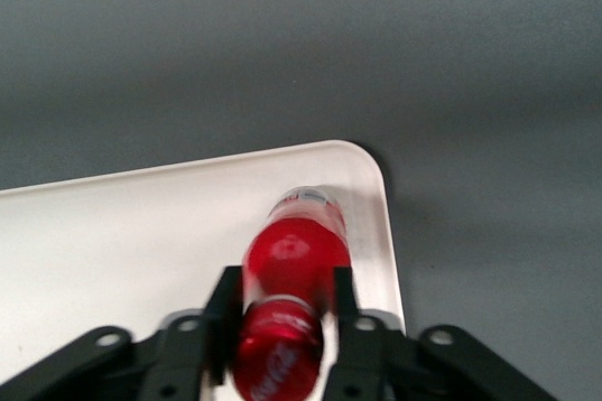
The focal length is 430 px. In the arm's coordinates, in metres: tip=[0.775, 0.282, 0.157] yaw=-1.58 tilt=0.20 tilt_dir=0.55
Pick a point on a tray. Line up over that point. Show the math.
Tray: at (90, 244)
Spot straight below the gripper: (280, 291)
Gap right in the picture ~ -0.180 m
Gap up in the picture ~ -0.017 m (measured in the arm's xy plane; from this camera angle, the point appears above the landing spot)
Picture right, in the arm's axes = (cos(yaw), sin(yaw)) = (cos(-1.58), sin(-1.58)) = (-0.009, -1.000)
Picture up, in the arm's axes = (-sin(yaw), cos(yaw)) = (1.000, -0.009)
Move = gap right * picture right + gap up * picture up = -0.180 * (-0.009, -1.000) + (-0.017) * (1.000, -0.009) = (-0.015, 0.180) m
Goal = tip + move = (0.775, 0.282) + (-0.015, 0.180) = (0.760, 0.462) m
Distance to move = sqrt((-0.015)**2 + 0.180**2) = 0.181 m
Lined up before the move (within 0.02 m)? 0.181 >= 0.02, so no
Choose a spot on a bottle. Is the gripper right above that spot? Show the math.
Bottle: at (296, 260)
Spot straight below the gripper: (280, 291)
Gap right in the picture ~ 0.006 m
Gap up in the picture ~ 0.012 m
Picture right, in the arm's axes = (cos(yaw), sin(yaw)) = (cos(-1.58), sin(-1.58)) = (-0.009, -1.000)
Picture up, in the arm's axes = (-sin(yaw), cos(yaw)) = (1.000, -0.009)
Move = gap right * picture right + gap up * picture up = 0.006 * (-0.009, -1.000) + 0.012 * (1.000, -0.009) = (0.012, -0.006) m
Goal = tip + move = (0.775, 0.282) + (0.012, -0.006) = (0.787, 0.276) m
Distance to move = sqrt(0.012**2 + (-0.006)**2) = 0.013 m
Lined up (within 0.02 m)? 0.013 < 0.02, so yes
